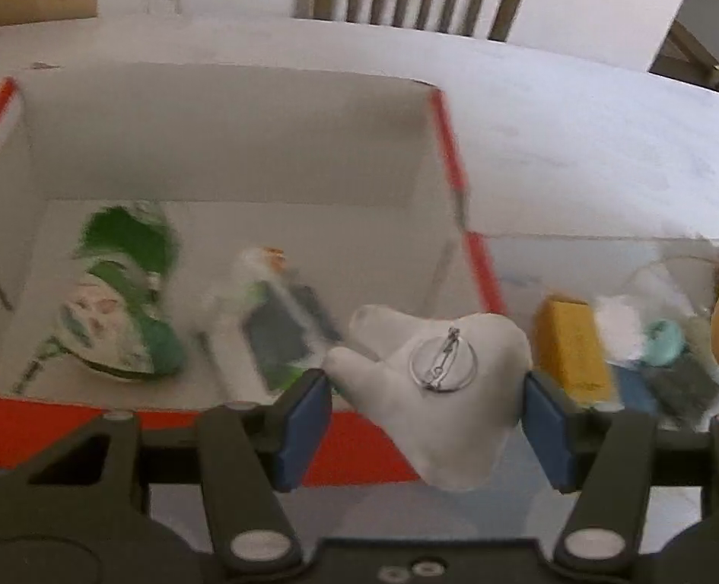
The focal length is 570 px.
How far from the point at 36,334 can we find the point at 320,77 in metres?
0.231

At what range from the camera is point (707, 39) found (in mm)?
2324

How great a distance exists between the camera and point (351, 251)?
374mm

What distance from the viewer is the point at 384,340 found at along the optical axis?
157mm

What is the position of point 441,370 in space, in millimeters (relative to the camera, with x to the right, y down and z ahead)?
(21, 20, 143)

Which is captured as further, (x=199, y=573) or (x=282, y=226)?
(x=282, y=226)

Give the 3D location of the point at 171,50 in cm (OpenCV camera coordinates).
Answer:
(-18.9, -22.9, 49.6)

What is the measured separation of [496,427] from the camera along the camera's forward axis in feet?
0.466

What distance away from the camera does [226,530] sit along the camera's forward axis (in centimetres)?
6.6

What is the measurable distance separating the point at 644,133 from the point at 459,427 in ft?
1.688

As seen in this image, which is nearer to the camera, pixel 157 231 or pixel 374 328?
pixel 374 328

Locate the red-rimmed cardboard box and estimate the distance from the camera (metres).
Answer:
(214, 112), 0.329 metres

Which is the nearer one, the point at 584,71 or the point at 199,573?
the point at 199,573

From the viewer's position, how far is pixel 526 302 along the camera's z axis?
1.226 ft

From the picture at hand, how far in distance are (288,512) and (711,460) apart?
233 mm

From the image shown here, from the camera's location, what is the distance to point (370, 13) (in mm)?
1079

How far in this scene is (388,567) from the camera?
0.192ft

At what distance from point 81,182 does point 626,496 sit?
0.382 m
